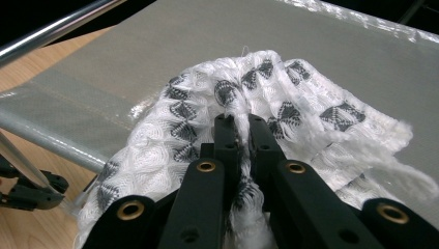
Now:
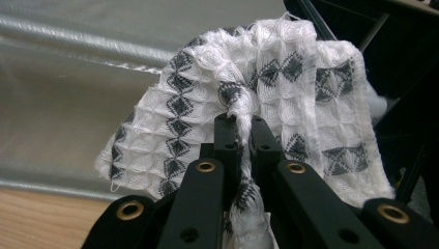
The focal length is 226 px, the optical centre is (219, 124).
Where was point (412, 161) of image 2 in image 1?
out of view
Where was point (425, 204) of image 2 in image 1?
out of view
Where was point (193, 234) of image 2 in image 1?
on the gripper
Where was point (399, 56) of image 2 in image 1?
out of view
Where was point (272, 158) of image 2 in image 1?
on the gripper
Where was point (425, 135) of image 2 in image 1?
out of view
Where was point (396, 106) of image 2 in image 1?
out of view
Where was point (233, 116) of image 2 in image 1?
moved
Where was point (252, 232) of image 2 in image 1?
moved
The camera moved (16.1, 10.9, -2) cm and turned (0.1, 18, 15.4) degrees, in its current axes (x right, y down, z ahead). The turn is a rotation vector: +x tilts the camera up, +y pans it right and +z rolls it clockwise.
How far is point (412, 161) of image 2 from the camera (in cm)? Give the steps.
Match in image 1: out of view, so can't triangulate
Depth: about 105.6 cm
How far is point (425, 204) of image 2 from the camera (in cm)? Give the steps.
Match in image 1: out of view, so can't triangulate
Depth: about 112.2 cm
